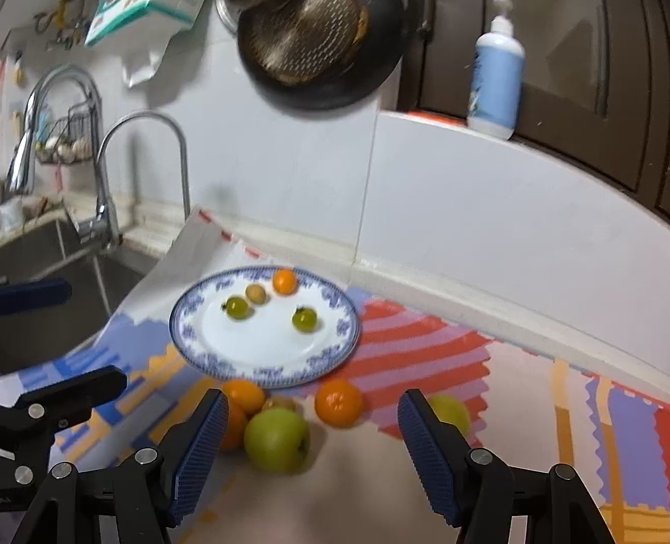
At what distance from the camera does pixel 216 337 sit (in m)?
0.320

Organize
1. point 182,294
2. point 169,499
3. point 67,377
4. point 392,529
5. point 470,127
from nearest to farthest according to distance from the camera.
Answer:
1. point 169,499
2. point 392,529
3. point 67,377
4. point 470,127
5. point 182,294

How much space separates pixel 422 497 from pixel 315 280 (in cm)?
30.5

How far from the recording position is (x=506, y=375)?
12.64 inches

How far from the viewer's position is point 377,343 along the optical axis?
350mm

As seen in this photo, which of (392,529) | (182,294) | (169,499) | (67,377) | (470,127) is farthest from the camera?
(182,294)

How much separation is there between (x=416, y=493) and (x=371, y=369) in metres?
0.140

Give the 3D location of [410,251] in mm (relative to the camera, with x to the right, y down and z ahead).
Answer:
(96, -27, 394)

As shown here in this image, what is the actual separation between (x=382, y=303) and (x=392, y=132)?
217 millimetres

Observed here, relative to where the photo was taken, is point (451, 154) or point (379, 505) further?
point (451, 154)

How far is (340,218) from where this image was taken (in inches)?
16.41

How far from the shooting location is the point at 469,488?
61 millimetres

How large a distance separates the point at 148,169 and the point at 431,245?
21.54 inches

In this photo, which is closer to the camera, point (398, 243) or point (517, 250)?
point (517, 250)

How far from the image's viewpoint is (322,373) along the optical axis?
0.282 meters

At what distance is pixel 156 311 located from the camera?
1.141 feet

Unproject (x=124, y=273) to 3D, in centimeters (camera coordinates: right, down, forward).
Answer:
(-35.9, -0.7, 45.2)

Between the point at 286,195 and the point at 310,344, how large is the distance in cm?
21.9

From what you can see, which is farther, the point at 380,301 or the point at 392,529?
the point at 380,301

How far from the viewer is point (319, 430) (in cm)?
24.0

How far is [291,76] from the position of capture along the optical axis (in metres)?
0.318

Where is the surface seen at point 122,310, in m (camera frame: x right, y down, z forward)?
(-0.294, 0.047, 0.361)

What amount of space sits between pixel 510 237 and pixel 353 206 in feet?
0.659
